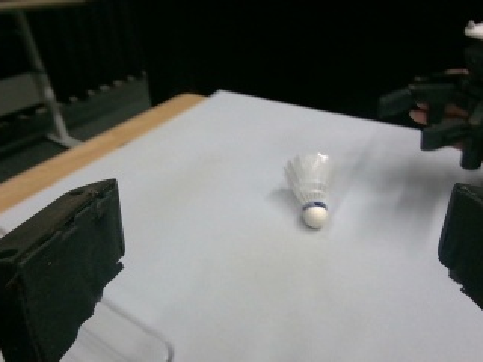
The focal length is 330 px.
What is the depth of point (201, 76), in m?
1.295
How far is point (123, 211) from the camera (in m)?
0.382
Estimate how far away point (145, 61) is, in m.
1.468
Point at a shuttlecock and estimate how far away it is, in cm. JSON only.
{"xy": [311, 181], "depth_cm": 37.1}
